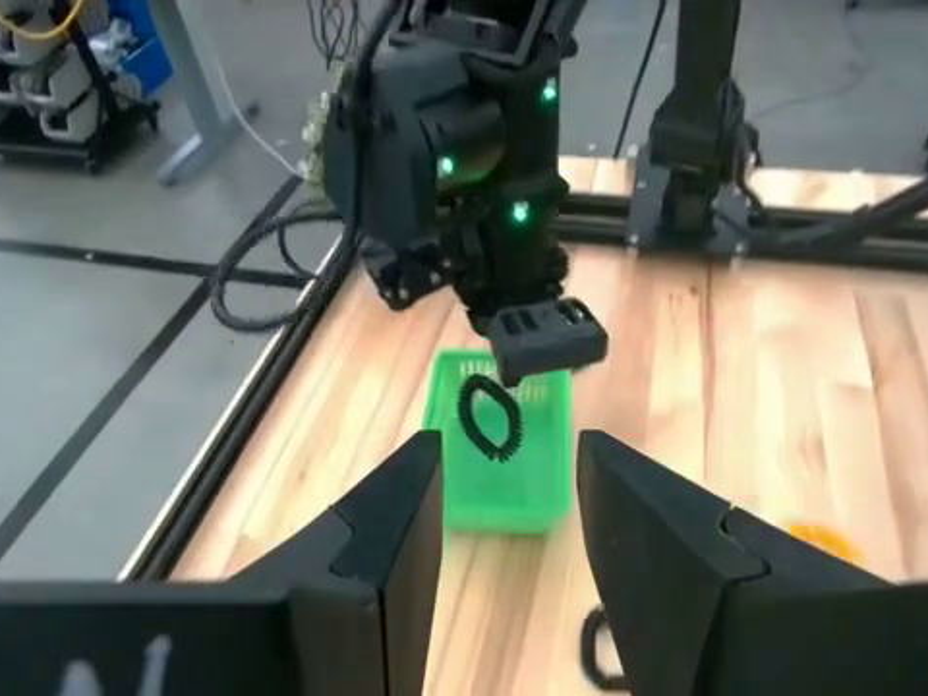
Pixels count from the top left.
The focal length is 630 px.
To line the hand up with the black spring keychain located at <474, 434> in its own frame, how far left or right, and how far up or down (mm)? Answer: right by 3 millimeters and down by 168 millimeters
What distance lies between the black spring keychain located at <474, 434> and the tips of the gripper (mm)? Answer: roughly 377 millimeters
